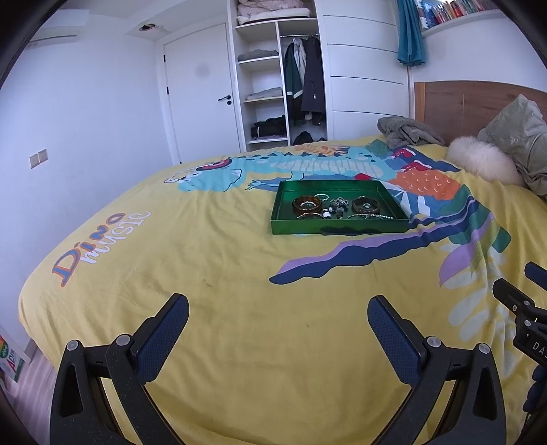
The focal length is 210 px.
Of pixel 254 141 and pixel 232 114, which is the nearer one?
pixel 254 141

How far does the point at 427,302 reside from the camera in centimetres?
24.9

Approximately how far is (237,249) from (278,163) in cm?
57.8

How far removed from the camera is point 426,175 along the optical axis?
0.563m

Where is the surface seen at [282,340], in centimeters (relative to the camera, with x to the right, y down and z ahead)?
(0.5, 13.9, 24.7)

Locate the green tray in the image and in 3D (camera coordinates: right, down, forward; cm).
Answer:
(338,227), at (12.4, -1.2, 41.9)

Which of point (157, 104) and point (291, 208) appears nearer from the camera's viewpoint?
point (291, 208)

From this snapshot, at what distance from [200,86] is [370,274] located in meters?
2.536

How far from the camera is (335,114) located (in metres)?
1.453

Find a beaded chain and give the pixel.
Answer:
(374, 216)

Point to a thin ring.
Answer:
(321, 196)

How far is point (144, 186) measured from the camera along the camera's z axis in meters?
0.920

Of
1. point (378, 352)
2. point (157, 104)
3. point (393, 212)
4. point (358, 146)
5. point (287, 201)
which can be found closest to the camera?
point (378, 352)

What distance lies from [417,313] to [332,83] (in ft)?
5.544

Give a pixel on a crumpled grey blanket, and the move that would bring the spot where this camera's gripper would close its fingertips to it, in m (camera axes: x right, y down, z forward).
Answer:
(407, 132), offset (0.611, -0.511, 0.646)

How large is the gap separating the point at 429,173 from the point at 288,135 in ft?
4.434

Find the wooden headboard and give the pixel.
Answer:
(479, 99)

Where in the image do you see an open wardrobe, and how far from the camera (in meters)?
[267,82], 1.789 meters

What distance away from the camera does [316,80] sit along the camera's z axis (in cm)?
134.1

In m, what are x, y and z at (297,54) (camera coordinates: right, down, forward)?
(0.159, -1.500, 1.295)

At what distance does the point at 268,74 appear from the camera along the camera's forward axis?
1731 mm

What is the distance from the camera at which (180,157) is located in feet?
7.787

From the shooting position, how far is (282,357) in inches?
8.94
